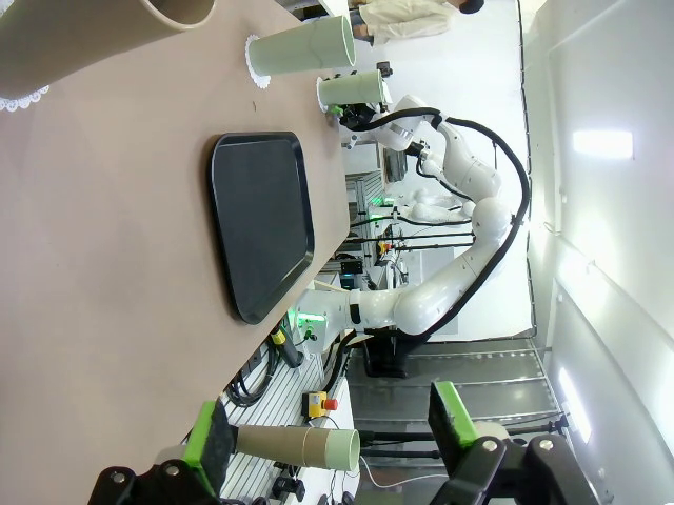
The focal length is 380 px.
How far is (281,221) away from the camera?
66.2 centimetres

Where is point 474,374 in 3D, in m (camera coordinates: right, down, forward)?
(1.568, 1.260, 3.871)

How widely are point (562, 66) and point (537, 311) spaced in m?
2.681

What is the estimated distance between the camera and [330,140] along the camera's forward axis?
3.350ft

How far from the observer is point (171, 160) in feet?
1.208

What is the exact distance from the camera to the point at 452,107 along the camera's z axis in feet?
10.375

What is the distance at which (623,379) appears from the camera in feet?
7.339

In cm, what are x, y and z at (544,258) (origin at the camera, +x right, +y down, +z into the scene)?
(234.7, -1.0, 376.1)

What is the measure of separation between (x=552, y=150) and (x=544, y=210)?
64.0 centimetres

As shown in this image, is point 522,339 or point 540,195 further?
point 522,339

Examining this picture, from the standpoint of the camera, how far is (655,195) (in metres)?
1.773

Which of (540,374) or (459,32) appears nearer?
(459,32)

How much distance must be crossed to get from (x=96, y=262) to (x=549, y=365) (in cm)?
461.7

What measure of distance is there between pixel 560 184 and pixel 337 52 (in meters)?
3.681

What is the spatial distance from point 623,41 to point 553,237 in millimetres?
2286

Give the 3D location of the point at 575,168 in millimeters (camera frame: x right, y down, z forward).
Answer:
(2253, -835, 2966)

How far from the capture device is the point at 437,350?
4.206 m

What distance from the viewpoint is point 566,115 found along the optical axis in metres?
2.970

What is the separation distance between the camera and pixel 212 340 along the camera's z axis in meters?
0.436

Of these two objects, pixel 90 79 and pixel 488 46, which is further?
pixel 488 46

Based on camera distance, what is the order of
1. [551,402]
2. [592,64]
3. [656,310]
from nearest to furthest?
[656,310]
[592,64]
[551,402]

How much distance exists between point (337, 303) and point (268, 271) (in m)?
0.487

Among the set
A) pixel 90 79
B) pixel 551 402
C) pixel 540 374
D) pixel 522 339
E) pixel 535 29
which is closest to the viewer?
pixel 90 79
